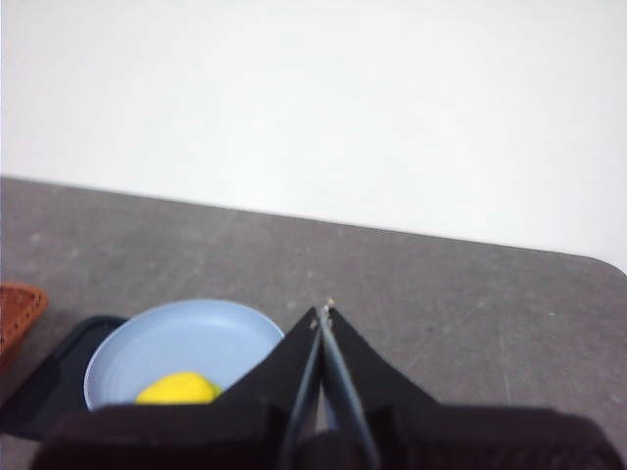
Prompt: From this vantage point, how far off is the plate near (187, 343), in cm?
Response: approx. 49.4 centimeters

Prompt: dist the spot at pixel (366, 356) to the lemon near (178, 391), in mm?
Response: approx. 329 millimeters

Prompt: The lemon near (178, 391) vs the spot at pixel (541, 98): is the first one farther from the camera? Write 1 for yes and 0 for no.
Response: 0

